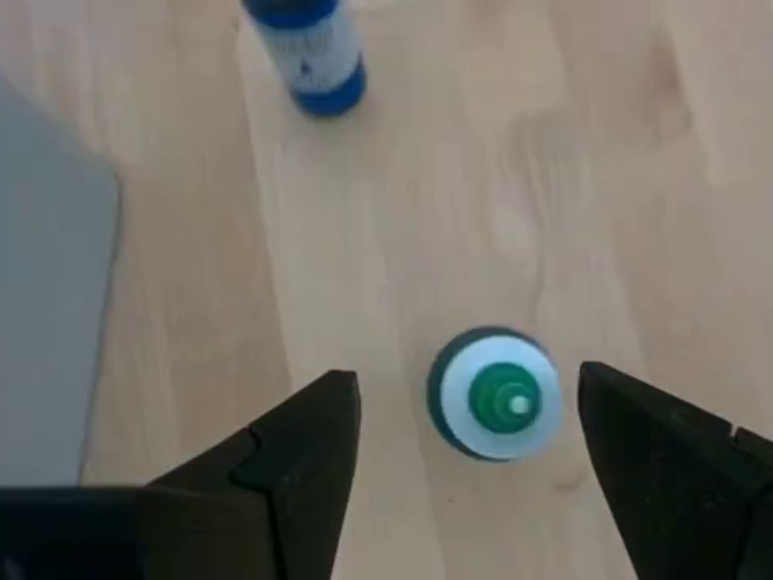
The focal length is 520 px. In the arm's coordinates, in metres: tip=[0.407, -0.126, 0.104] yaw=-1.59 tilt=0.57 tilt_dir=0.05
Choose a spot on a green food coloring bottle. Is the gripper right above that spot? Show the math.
Green food coloring bottle: at (498, 397)
Going straight down, the gripper lands at: (472, 380)
Gap right in the picture ≈ 0.005 m
Gap up in the picture ≈ -0.003 m
Picture right, in the arm's axes = (cos(yaw), sin(yaw)) = (cos(-1.59), sin(-1.59)) = (-0.019, -1.000)
Picture up, in the arm's axes = (-sin(yaw), cos(yaw)) = (1.000, -0.019)
Move = gap right × picture right + gap up × picture up = 0.005 × (-0.019, -1.000) + (-0.003) × (1.000, -0.019) = (-0.003, -0.005) m
Goal = tip + move = (0.407, -0.126) + (-0.003, -0.005) = (0.404, -0.131) m
Length of the move = √((-0.003)² + (-0.005)²) = 0.006 m
Lined up (within 0.02 m)? 0.006 < 0.02, so yes
